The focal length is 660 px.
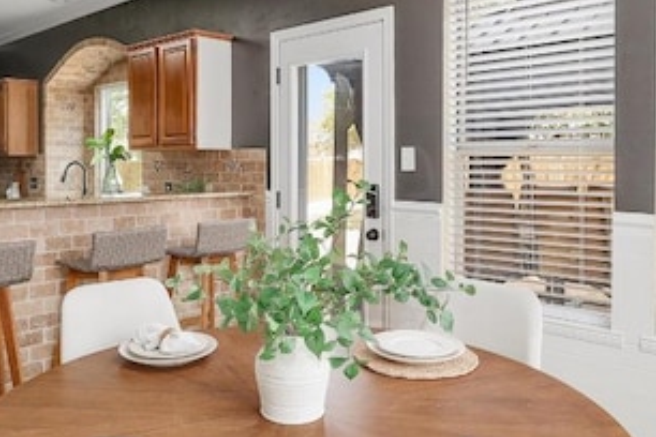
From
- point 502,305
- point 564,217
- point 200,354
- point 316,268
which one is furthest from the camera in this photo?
point 564,217

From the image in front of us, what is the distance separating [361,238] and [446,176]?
0.61 m

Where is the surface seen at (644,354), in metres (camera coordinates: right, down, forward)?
(1.23, 0.53, 2.66)

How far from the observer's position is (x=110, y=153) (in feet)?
14.9

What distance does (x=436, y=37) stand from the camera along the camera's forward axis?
3234 mm

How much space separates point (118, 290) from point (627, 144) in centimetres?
201

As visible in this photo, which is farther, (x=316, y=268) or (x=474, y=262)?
(x=474, y=262)

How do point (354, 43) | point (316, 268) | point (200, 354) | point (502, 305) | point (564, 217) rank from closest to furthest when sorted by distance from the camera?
point (316, 268)
point (200, 354)
point (502, 305)
point (564, 217)
point (354, 43)

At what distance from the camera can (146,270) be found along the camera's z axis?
3.64 meters

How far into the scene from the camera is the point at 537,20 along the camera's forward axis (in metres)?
2.97

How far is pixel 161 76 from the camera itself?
447 centimetres

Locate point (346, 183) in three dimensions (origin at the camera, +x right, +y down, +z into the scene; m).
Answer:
(0.09, -0.20, 3.67)

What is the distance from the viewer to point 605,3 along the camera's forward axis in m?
2.77

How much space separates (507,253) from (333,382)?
1.80 meters

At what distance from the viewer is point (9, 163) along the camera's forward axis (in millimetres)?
7017

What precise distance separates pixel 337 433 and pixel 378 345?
0.46 meters

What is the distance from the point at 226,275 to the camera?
3.94ft

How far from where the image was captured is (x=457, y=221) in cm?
326

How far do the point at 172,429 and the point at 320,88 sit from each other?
283 cm

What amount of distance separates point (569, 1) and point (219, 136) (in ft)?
7.70

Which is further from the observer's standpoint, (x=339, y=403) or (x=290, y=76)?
(x=290, y=76)

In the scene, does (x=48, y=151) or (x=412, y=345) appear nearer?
(x=412, y=345)

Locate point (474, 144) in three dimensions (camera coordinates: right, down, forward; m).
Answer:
(0.69, -0.35, 3.18)
